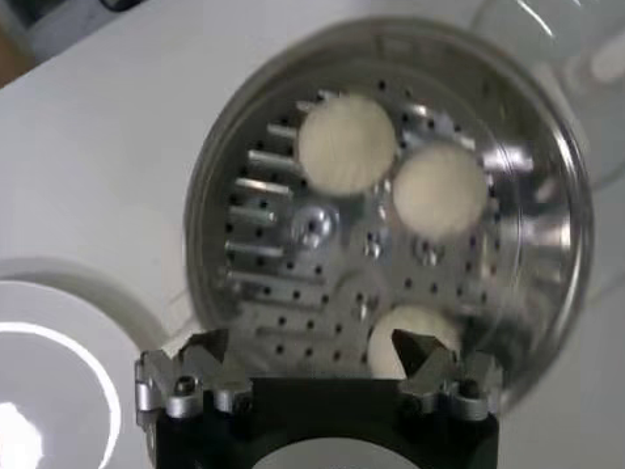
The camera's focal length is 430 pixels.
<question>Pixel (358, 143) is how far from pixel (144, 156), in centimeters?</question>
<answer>26.4 centimeters.</answer>
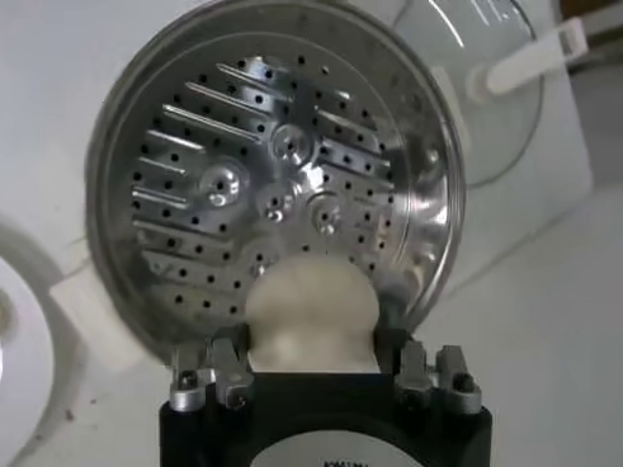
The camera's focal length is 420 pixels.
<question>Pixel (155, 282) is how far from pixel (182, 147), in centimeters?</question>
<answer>11.5 centimeters.</answer>
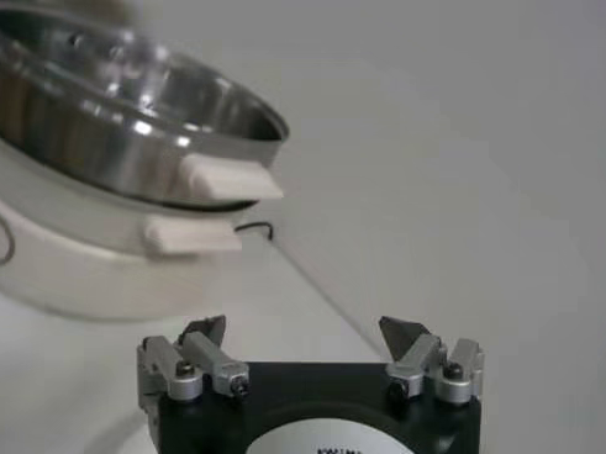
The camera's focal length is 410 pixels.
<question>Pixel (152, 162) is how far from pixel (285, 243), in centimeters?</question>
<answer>39.9 centimeters.</answer>
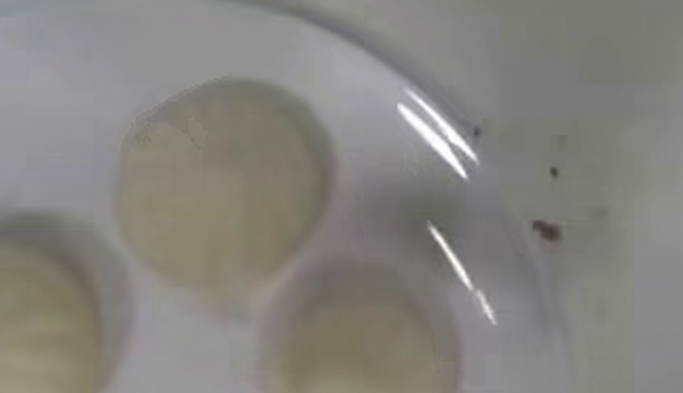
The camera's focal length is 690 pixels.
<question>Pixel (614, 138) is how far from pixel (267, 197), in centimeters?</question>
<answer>18.3 centimeters.</answer>
